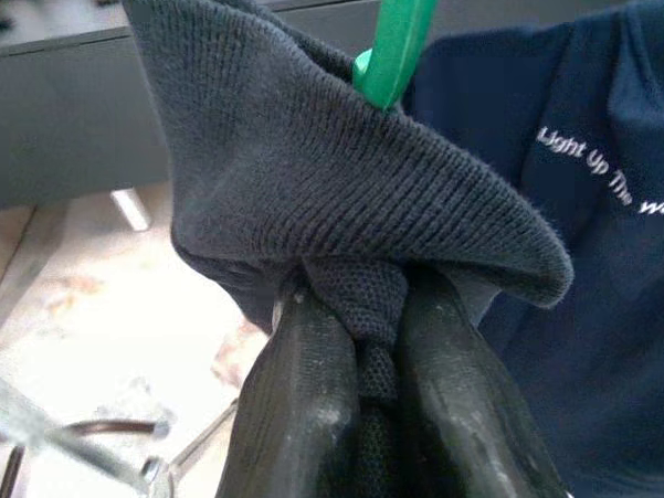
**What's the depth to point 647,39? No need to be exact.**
221 mm

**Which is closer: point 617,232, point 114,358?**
point 617,232

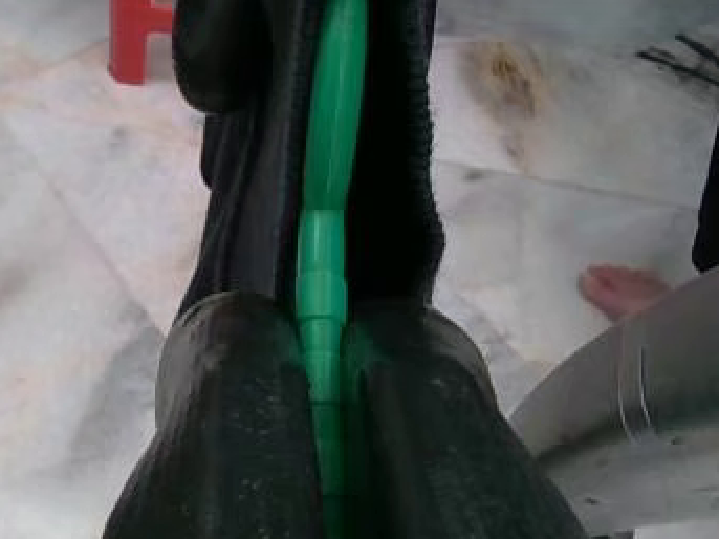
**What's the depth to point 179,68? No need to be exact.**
120 mm

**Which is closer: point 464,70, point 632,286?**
point 632,286

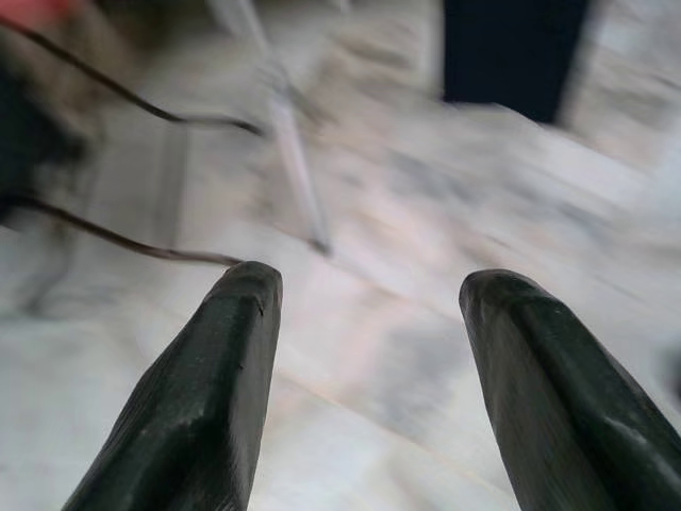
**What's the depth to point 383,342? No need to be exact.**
836 mm

